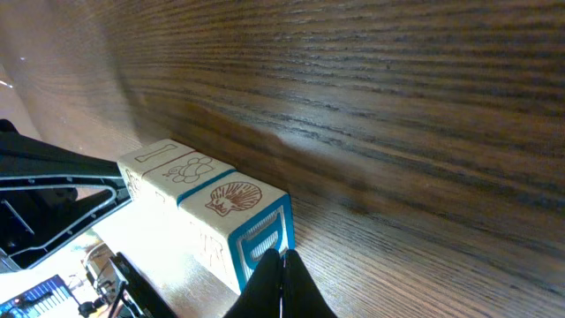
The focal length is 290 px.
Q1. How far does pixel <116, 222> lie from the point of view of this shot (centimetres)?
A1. 44.3

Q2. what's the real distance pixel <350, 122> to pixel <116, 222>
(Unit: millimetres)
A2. 470

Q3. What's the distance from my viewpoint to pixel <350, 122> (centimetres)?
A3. 7.7

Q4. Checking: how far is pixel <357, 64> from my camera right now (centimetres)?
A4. 7.0

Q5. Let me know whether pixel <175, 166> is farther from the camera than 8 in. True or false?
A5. false

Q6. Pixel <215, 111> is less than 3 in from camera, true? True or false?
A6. false

